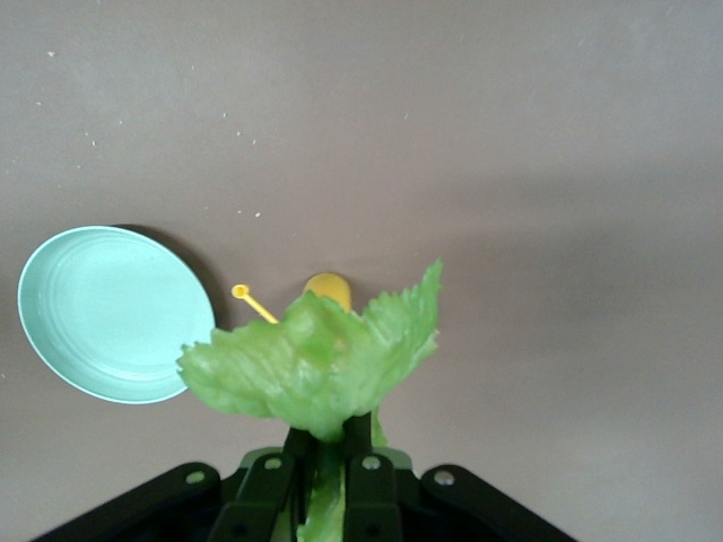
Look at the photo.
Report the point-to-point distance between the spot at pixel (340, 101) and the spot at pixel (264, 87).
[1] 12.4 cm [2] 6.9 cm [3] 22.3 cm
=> [2]
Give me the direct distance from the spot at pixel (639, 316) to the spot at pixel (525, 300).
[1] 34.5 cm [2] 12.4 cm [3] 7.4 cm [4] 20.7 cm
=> [2]
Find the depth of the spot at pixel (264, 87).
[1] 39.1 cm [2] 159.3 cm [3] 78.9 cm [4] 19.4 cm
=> [1]
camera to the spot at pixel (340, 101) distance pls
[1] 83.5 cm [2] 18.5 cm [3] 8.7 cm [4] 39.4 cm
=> [4]
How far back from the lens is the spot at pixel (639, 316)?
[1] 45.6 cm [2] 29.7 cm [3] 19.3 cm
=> [1]
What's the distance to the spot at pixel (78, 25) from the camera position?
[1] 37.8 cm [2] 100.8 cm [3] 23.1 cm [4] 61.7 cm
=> [1]
